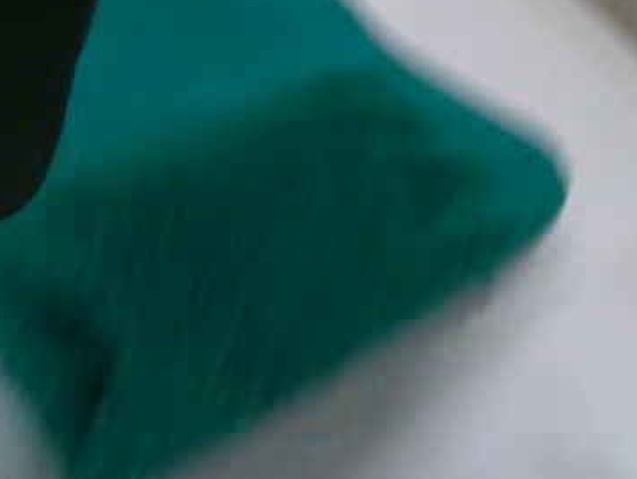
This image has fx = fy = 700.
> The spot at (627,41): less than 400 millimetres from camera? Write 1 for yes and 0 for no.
0
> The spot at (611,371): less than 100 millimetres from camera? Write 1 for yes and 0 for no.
0
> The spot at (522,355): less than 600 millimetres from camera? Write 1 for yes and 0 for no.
1
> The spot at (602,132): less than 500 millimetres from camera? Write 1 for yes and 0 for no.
1
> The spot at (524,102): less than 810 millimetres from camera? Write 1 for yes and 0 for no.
1
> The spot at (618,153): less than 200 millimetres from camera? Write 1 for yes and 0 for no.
0
